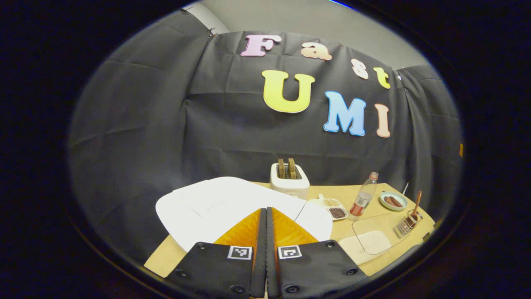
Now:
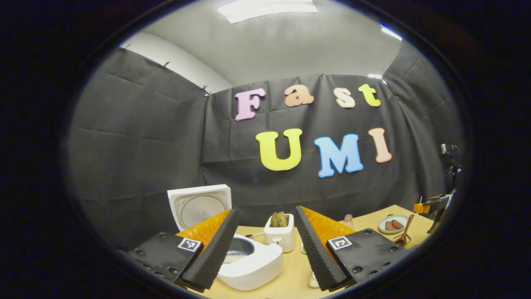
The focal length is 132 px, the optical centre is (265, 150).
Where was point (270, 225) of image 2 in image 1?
[278, 175]
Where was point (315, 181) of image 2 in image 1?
[318, 133]
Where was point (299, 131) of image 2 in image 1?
[312, 79]
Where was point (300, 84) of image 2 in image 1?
[319, 43]
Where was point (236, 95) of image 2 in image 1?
[247, 36]
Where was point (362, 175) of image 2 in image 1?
[362, 142]
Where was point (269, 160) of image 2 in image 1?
[273, 99]
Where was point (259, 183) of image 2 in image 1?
[254, 125]
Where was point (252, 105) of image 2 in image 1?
[264, 46]
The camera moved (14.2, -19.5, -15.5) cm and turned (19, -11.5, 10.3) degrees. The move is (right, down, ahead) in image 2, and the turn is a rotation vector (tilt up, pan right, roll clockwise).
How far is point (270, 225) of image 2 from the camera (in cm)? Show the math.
Match in image 1: (278, 175)
Lens distortion: too large to triangulate
Estimated depth: about 59.8 cm
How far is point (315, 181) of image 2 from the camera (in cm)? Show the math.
Match in image 1: (318, 133)
Lens distortion: too large to triangulate
Estimated depth: about 92.1 cm
